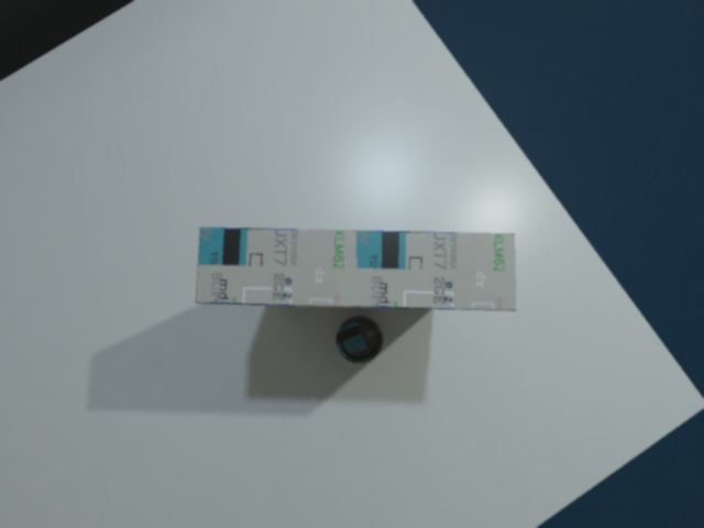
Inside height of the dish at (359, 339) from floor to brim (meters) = 0.010
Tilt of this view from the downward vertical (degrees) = 6
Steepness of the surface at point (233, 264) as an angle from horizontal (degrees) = 0
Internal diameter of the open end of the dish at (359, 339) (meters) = 0.044
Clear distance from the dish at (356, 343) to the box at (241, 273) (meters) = 0.010
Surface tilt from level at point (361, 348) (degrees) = 0
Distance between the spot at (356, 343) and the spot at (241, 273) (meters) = 0.241
